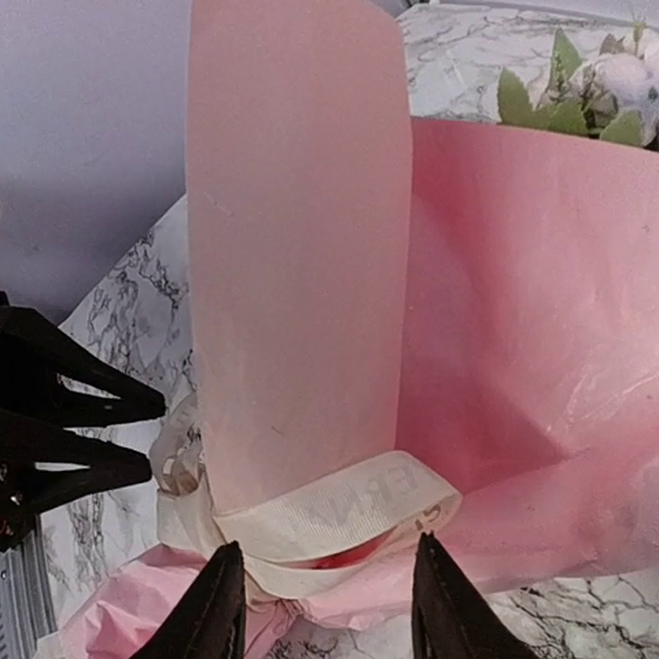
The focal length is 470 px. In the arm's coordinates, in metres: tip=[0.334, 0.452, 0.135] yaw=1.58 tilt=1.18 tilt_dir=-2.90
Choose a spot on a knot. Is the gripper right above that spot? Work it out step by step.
Knot: pixel (386, 500)
Spot straight below the gripper: (462, 595)
Error right in the picture: about -0.001 m
Error up in the picture: about 0.026 m
Picture right, in the arm's axes = (cos(yaw), sin(yaw)) = (cos(1.58), sin(1.58)) = (-0.009, 1.000)
Picture up, in the arm's axes = (-sin(yaw), cos(yaw)) = (-1.000, -0.009)
Move = error right * picture right + error up * picture up = -0.001 * (-0.009, 1.000) + 0.026 * (-1.000, -0.009) = (-0.026, -0.001) m
Goal = tip + move = (0.334, 0.452) + (-0.026, -0.001) = (0.308, 0.451) m
Length of the move = sqrt((-0.026)^2 + (-0.001)^2) = 0.026 m
Lined up (within 0.02 m)? 0.026 >= 0.02, so no
